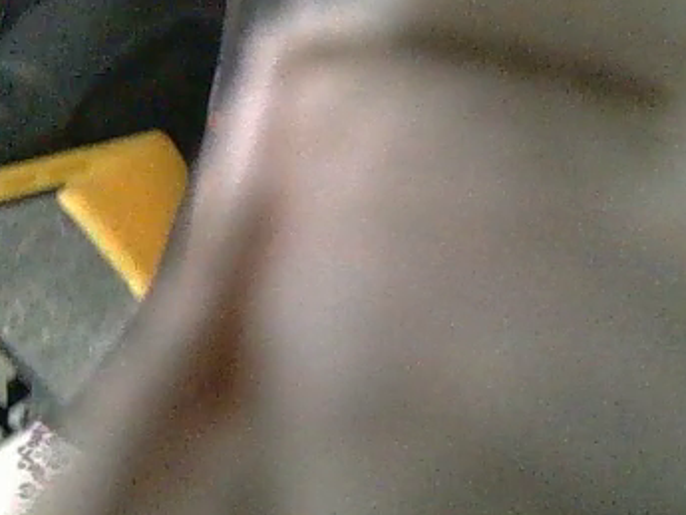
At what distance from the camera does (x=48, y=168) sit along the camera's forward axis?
0.580 feet

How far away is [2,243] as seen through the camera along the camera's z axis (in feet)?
0.548

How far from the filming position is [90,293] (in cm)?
17.9

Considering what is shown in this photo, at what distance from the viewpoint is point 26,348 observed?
17.9 centimetres

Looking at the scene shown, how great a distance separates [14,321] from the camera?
0.175 metres

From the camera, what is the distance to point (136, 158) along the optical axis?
0.607 feet

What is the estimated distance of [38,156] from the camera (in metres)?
0.194

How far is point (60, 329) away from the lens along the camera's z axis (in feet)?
0.592

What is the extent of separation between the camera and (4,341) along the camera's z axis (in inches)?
6.96
